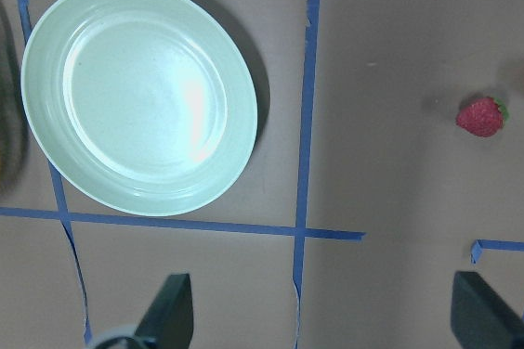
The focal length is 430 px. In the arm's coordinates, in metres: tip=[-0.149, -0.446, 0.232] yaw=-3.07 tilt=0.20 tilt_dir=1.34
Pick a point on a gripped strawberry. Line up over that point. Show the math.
Gripped strawberry: pixel (483, 118)
Spot straight below the gripper: (324, 118)
Offset right in the picture ~ 0.122 m
Offset up in the picture ~ 0.006 m
Picture right, in the arm's axes = (cos(yaw), sin(yaw)) = (cos(-3.07), sin(-3.07)) = (-0.997, -0.072)
Picture up, in the arm's axes = (-sin(yaw), cos(yaw)) = (0.072, -0.997)
Move = offset right * picture right + offset up * picture up = 0.122 * (-0.997, -0.072) + 0.006 * (0.072, -0.997) = (-0.121, -0.015) m
New position = tip + move = (-0.149, -0.446) + (-0.121, -0.015) = (-0.270, -0.461) m
Distance to move = sqrt((-0.121)**2 + (-0.015)**2) = 0.122 m
Lined up already (within 0.02 m)? 0.122 >= 0.02, so no
